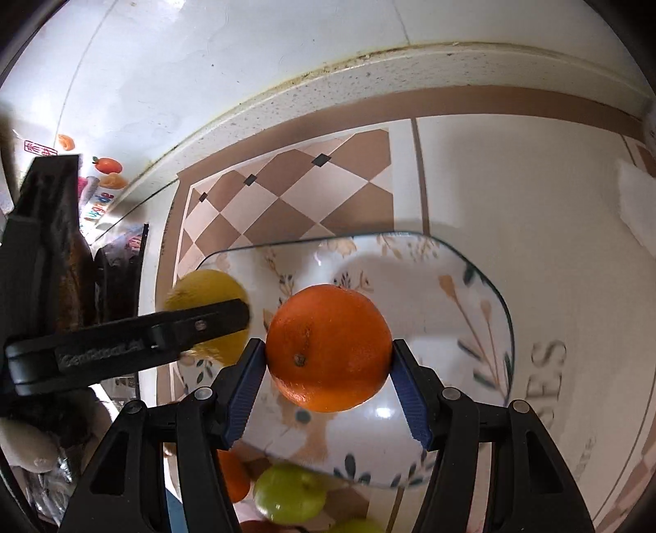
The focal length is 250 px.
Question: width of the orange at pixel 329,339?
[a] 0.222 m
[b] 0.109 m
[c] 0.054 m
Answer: [c] 0.054 m

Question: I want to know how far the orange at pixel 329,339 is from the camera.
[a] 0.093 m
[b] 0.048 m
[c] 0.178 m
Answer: [a] 0.093 m

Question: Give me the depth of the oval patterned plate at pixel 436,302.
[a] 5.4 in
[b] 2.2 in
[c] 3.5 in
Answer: [a] 5.4 in

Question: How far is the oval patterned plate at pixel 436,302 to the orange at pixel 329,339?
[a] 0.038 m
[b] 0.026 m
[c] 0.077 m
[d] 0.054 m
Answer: [c] 0.077 m

